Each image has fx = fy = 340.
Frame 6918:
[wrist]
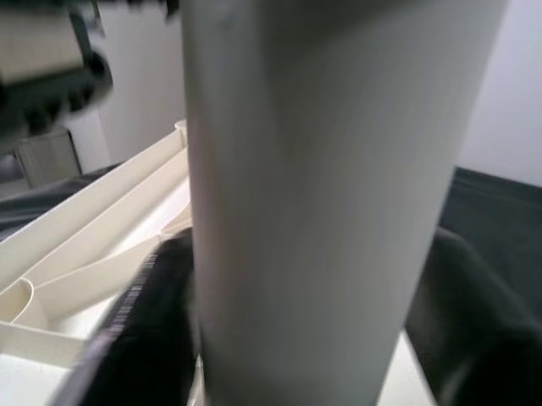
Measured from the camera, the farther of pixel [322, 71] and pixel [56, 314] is pixel [56, 314].
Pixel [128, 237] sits three hundred fifty-seven millimetres from the camera.
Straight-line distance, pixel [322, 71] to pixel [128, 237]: three hundred fifty-five millimetres.
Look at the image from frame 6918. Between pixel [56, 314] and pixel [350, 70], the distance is three hundred five millimetres.
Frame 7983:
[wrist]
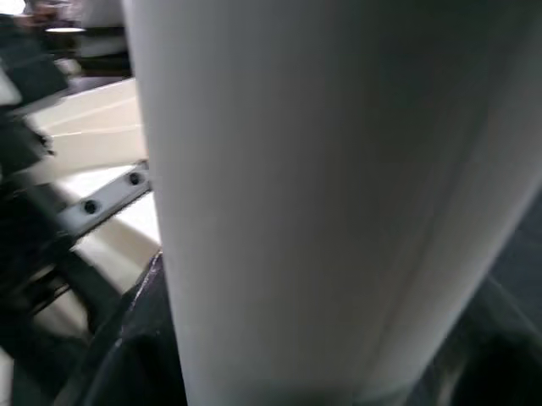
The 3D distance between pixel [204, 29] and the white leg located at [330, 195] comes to twenty-seven millimetres.
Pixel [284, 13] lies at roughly thirty-nine millimetres from the camera.
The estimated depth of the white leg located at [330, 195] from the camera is forty-nine millimetres.
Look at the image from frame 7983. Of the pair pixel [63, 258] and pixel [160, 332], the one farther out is pixel [63, 258].
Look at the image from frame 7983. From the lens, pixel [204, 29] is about forty-three millimetres away.
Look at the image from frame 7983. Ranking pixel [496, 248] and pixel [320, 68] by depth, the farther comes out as pixel [496, 248].
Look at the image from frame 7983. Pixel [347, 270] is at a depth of fifty-five millimetres.
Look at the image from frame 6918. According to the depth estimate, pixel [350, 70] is forty-three millimetres from the camera.
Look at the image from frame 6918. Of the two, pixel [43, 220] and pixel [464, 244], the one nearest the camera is pixel [464, 244].
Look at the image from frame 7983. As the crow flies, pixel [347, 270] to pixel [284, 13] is thirty-eight millimetres.
